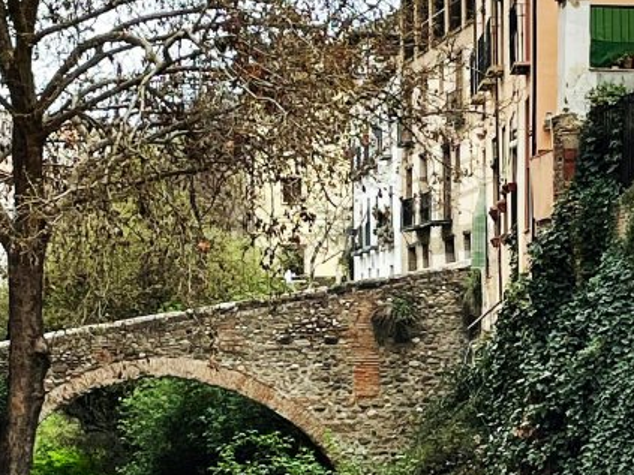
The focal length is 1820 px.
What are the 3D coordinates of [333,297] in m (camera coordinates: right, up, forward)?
(0.27, -0.98, 29.71)

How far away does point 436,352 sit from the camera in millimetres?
29833

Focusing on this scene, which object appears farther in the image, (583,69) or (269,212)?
(583,69)

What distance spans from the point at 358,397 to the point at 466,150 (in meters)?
4.58

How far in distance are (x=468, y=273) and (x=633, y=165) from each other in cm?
1180

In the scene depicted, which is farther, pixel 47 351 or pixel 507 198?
pixel 507 198

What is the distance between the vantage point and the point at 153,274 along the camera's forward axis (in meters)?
17.0

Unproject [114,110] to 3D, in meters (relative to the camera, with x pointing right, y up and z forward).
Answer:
(-1.67, 1.06, 15.34)

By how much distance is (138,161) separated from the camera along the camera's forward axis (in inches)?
579

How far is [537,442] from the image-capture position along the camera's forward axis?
55.8 feet

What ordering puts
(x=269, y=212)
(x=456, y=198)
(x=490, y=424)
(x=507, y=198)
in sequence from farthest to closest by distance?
1. (x=456, y=198)
2. (x=507, y=198)
3. (x=490, y=424)
4. (x=269, y=212)

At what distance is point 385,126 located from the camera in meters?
16.4

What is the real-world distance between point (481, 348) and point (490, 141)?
7.75 meters

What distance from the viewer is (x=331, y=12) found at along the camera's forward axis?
14901 millimetres

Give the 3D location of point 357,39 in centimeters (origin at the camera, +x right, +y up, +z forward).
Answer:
(33, 158, 1464)

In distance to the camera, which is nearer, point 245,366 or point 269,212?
point 269,212

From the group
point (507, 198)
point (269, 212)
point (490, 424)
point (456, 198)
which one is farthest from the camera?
point (456, 198)

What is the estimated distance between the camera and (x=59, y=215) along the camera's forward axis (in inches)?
554

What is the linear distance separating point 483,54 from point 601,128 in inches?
409

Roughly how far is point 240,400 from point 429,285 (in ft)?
19.0

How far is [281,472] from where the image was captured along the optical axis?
31.0m

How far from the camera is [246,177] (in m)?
17.3

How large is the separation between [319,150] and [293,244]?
0.79m
